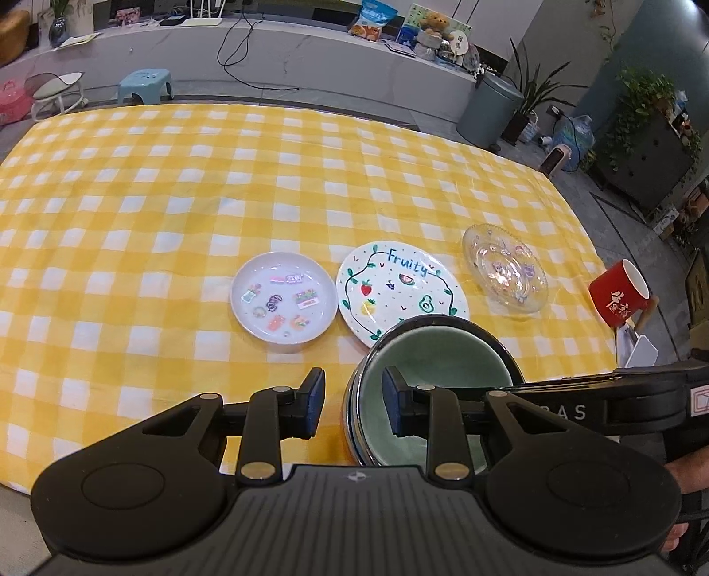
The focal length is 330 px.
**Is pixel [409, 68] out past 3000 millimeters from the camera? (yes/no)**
no

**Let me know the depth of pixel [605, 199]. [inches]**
80.2 inches

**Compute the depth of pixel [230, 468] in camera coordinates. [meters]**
0.208 meters

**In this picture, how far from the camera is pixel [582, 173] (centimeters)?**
213.5 centimeters

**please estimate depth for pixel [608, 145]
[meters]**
1.912 meters

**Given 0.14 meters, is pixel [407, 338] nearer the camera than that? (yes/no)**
no

